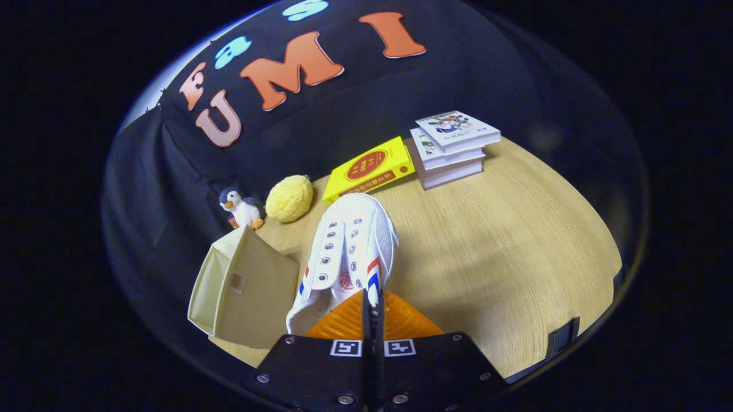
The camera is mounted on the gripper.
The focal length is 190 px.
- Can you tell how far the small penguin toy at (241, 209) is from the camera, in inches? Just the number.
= 24.2
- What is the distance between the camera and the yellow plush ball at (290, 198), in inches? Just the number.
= 19.8
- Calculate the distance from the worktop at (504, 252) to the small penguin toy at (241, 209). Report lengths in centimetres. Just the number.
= 82.1
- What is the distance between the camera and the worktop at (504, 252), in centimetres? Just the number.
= 23.5
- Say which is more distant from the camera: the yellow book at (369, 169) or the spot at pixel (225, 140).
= spot at pixel (225, 140)
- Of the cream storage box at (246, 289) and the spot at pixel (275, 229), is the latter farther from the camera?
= yes
